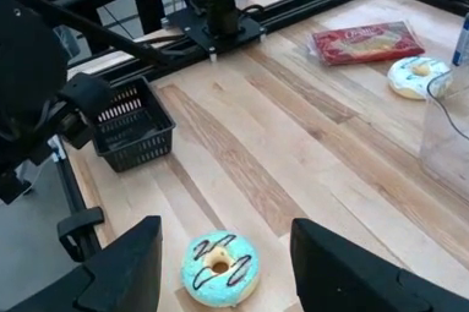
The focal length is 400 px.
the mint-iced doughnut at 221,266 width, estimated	8 cm
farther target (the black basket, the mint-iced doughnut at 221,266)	The black basket
